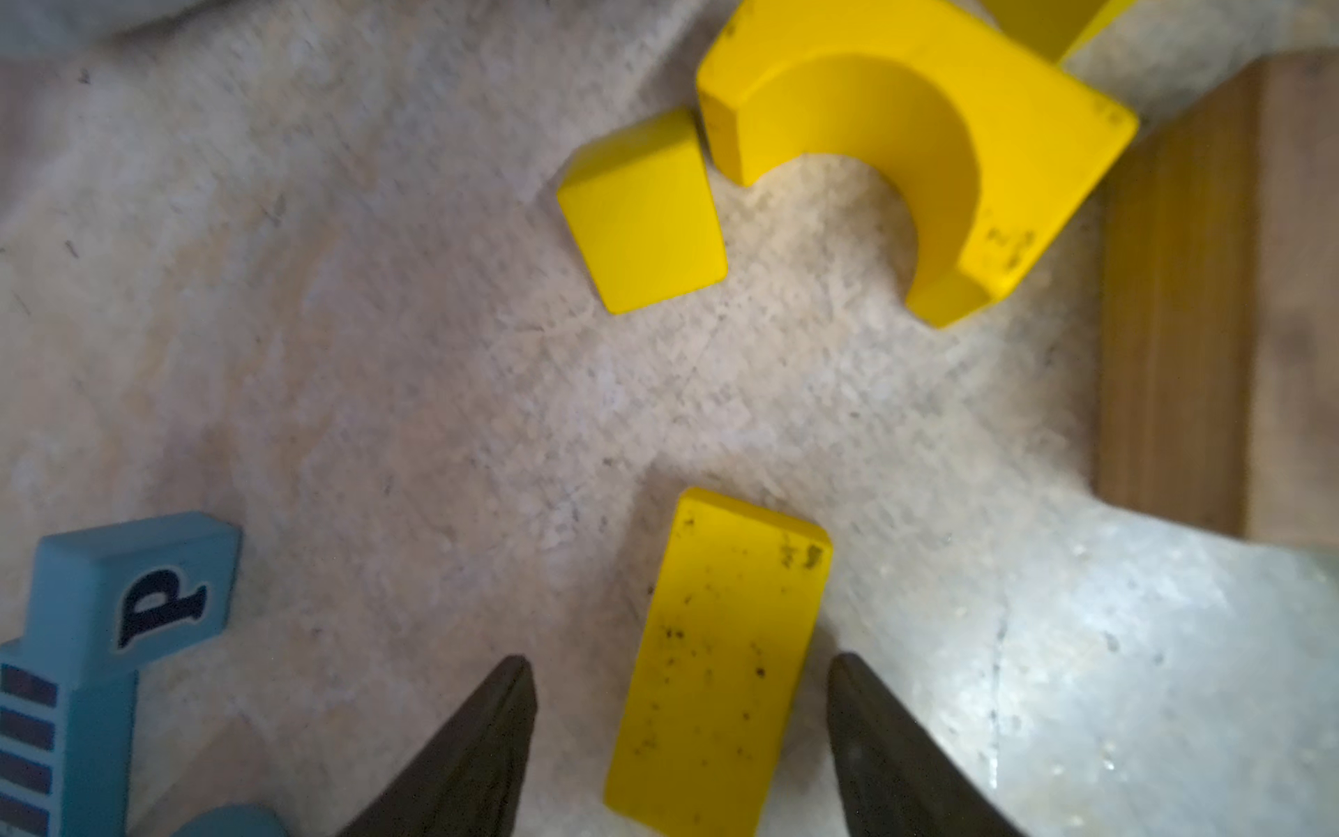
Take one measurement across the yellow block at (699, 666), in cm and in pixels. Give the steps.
Actual size ≈ 3.0 cm
Opposite edges: (639, 650), (793, 692)
Size in pixels = √((793 - 639)² + (692 - 650)²) = 160 px
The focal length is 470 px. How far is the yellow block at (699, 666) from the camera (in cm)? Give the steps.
Depth = focal length · actual size / size in pixels = 470 · 3.0 / 160 = 8.8 cm
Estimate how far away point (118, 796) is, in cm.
13.2
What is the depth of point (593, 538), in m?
0.109
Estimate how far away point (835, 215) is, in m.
0.099
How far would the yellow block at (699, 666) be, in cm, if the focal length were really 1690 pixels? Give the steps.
Depth = focal length · actual size / size in pixels = 1690 · 3.0 / 160 = 31.7 cm
